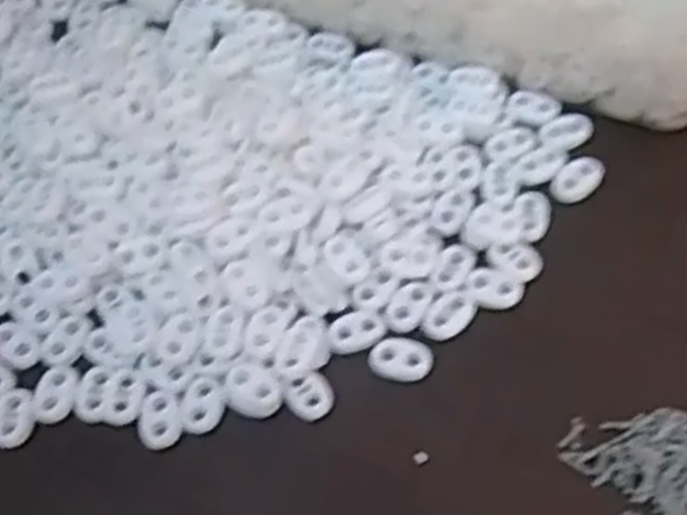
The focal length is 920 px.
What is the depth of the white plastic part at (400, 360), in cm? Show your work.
Edge pixels: (368, 360), (433, 360)
Physical size ≈ 2.5 cm
Apparent size = 433 − 368 = 65 px
Depth = focal length × physical size ÷ apparent size = 920 × 2.5 ÷ 65 = 35.4 cm
